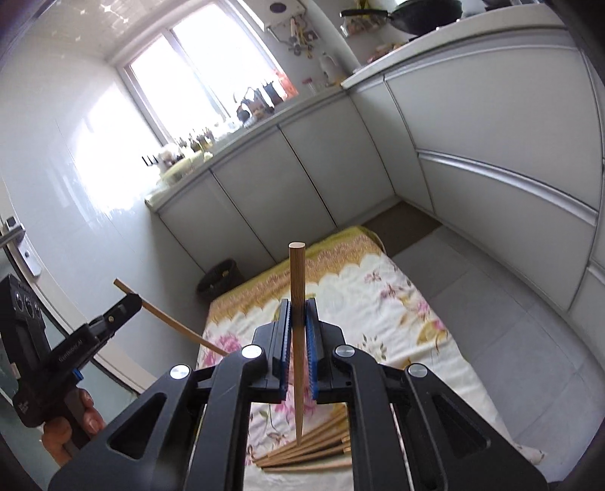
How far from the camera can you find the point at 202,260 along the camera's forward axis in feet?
4.19

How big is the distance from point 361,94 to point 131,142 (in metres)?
1.41

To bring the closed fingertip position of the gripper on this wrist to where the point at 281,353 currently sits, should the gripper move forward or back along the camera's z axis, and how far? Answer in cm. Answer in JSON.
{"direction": "back", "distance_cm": 5.0}

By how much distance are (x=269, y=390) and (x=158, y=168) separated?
172.3cm

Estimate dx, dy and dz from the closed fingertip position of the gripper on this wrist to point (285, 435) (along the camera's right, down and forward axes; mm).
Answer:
(-24, 295, 188)

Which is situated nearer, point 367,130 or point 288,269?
point 288,269

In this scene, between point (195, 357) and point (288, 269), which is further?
point (195, 357)

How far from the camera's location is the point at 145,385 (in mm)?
452

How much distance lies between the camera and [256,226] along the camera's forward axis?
48.68 inches

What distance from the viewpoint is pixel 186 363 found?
79.6 cm

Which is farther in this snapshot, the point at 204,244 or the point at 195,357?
the point at 204,244

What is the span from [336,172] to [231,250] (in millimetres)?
713

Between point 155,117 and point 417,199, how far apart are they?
1.99m

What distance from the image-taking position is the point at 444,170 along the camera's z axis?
26.69 inches

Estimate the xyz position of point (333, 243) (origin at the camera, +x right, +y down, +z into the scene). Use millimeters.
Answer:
(112, -21, 737)

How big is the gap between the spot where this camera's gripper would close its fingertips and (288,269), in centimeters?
62.4

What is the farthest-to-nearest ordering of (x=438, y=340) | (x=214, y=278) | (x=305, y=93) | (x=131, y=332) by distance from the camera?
(x=305, y=93)
(x=214, y=278)
(x=131, y=332)
(x=438, y=340)

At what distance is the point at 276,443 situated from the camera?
0.31 meters

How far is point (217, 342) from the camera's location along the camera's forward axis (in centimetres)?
63.1

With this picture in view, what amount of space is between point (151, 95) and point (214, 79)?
58.2cm

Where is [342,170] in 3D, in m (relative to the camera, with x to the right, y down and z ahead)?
(0.231, -0.417, 1.160)

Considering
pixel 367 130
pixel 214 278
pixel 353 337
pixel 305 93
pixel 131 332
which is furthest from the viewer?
pixel 305 93

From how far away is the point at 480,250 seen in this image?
0.72 metres

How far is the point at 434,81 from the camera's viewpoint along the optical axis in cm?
43.3

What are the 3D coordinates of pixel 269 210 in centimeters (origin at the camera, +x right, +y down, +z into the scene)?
(-15.0, -20.6, 120.6)

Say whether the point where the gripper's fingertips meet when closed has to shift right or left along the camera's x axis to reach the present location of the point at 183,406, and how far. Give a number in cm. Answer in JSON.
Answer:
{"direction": "left", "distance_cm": 3.3}

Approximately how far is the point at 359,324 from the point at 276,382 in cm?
42.2
